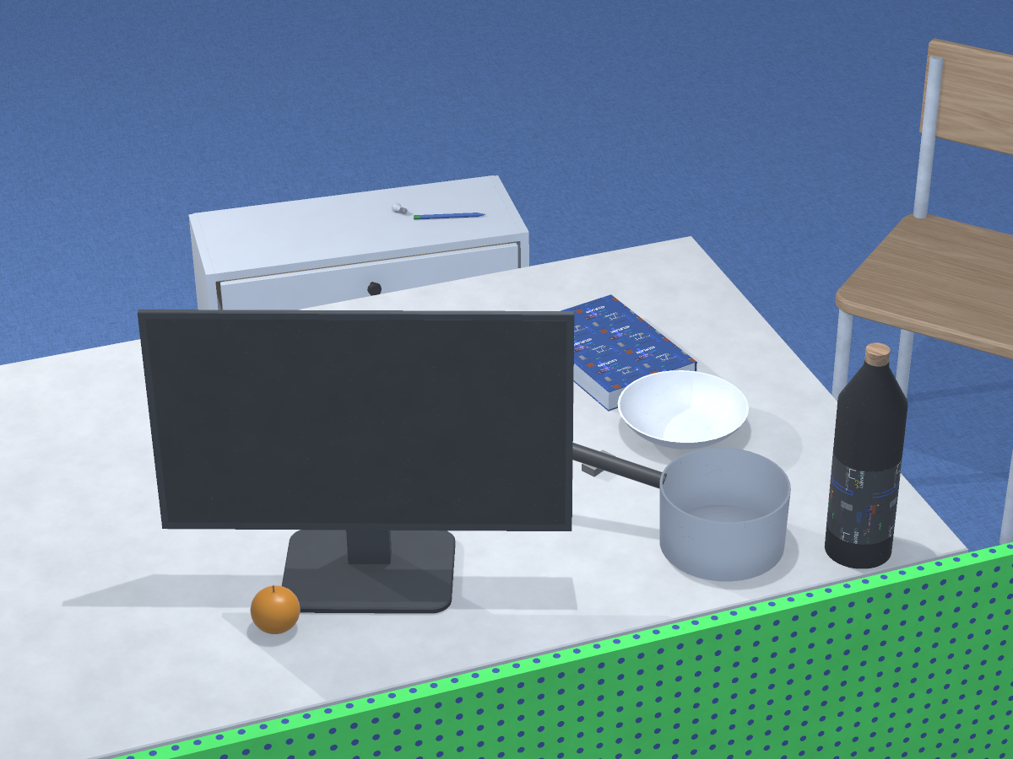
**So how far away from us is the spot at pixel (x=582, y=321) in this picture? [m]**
Close to 3.32 m.

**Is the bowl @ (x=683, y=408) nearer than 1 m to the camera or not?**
No

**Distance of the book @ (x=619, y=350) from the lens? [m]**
I'd estimate 3.25 m.

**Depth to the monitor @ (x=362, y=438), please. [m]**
Depth: 2.74 m.

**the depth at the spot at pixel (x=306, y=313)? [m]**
2.64 m or so.

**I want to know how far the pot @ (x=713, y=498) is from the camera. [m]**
Its depth is about 2.97 m.

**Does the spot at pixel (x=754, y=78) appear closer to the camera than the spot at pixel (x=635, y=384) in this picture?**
No

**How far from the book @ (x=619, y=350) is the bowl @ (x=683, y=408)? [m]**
Estimated: 0.15 m.

